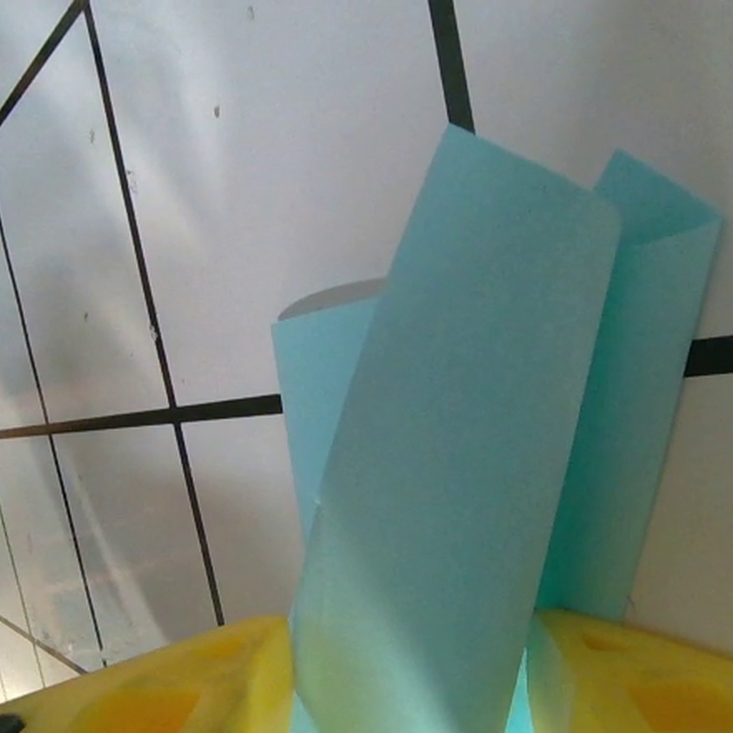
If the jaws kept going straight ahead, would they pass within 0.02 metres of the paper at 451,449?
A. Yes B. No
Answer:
B. No
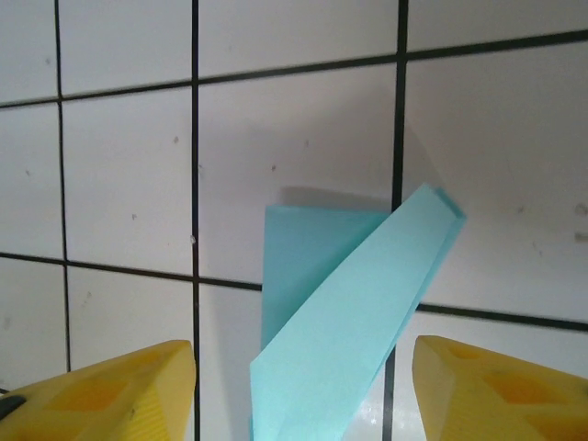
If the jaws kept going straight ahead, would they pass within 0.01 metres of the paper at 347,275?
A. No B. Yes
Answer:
A. No
